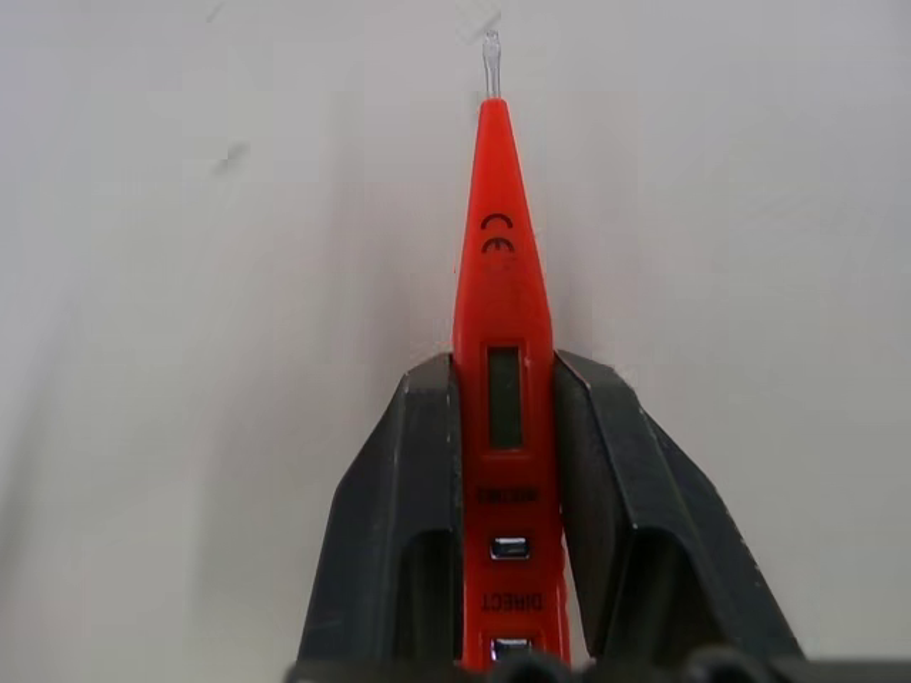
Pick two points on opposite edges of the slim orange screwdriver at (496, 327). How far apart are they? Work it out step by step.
True size ≈ 8.9 cm
Opposite edges: (484, 100), (514, 640)
Size in the image = √((514 - 484)² + (640 - 100)²) = 541 px
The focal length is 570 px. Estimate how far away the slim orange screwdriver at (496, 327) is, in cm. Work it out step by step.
Distance from the camera = focal length × true size / size in the image = 570 × 8.9 / 541 = 9.4 cm
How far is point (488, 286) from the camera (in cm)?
8.8
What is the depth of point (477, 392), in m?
0.084
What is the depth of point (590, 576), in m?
0.070
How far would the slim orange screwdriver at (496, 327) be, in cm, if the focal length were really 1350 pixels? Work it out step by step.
Distance from the camera = focal length × true size / size in the image = 1350 × 8.9 / 541 = 22.2 cm
